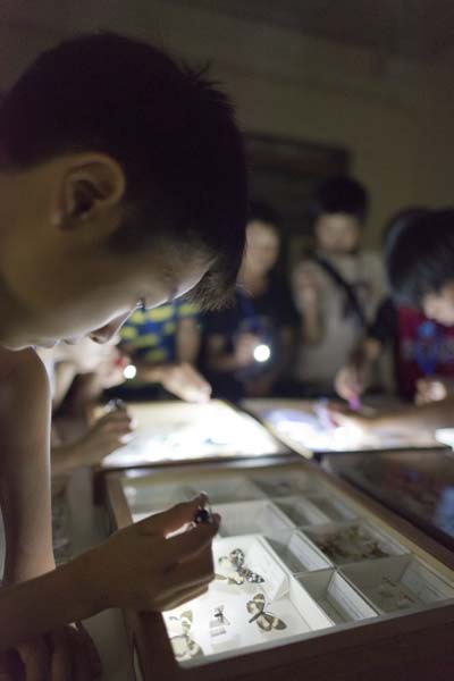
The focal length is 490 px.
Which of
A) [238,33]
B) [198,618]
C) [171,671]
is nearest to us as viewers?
[171,671]

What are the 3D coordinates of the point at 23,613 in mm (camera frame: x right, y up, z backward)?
(-200, -269, -482)

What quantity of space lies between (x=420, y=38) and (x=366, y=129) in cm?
90

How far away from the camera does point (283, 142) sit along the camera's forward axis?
248 centimetres

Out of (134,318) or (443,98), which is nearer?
(134,318)

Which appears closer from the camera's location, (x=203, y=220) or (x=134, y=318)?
(x=203, y=220)

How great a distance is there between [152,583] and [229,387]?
1181mm

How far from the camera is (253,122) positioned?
237 centimetres

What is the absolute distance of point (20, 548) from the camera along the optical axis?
23.3 inches

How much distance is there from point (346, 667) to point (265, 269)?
141 cm

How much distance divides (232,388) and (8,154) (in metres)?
1.26

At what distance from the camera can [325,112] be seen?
8.30ft

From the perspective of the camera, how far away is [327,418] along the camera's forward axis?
1305 millimetres

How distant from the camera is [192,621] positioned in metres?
0.57

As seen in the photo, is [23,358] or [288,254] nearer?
[23,358]

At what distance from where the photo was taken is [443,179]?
8.27ft

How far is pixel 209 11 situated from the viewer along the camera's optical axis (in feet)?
3.13

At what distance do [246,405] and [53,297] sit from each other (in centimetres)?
100

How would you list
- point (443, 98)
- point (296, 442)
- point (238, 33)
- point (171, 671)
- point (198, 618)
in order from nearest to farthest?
point (171, 671) → point (198, 618) → point (296, 442) → point (238, 33) → point (443, 98)

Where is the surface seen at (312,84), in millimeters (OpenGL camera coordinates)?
(428, 1279, -2447)

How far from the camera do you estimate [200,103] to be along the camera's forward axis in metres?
0.47

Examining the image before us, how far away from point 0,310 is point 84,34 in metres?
0.29

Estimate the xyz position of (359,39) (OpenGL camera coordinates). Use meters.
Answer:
(0.54, 1.24, -2.01)
